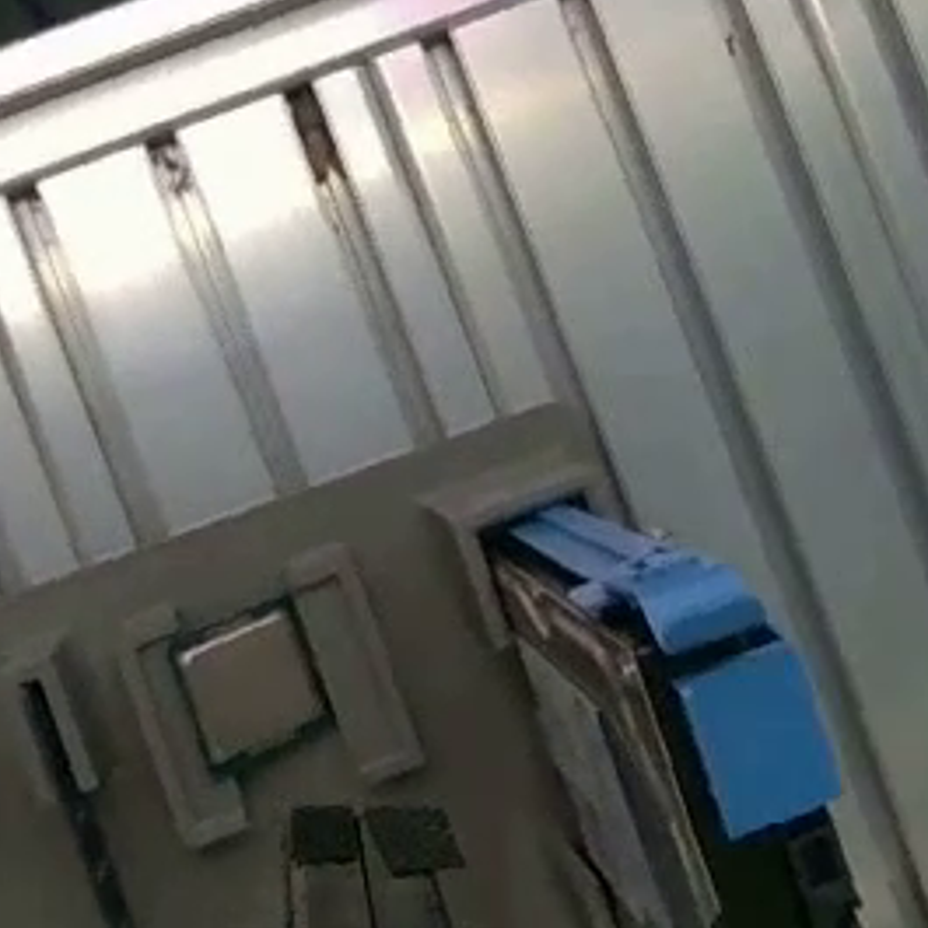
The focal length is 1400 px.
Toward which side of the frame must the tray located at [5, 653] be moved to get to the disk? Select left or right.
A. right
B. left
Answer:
A.
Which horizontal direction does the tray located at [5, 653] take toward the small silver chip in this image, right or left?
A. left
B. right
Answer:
B.
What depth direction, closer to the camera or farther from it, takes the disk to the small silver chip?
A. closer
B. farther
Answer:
B.
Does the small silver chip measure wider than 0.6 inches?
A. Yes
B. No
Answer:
A.
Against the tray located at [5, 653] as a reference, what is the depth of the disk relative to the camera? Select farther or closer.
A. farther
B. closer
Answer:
B.
